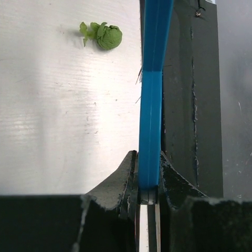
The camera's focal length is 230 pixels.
Along the tool's pointing axis, how far past the tip is the green scrap located at <104, 35>? Reply in plain English.
Something like 0.171 m.

how much left or right till im lined up with the green scrap located at <104, 35>
Reply in plain English.
0.057 m to the left or so.

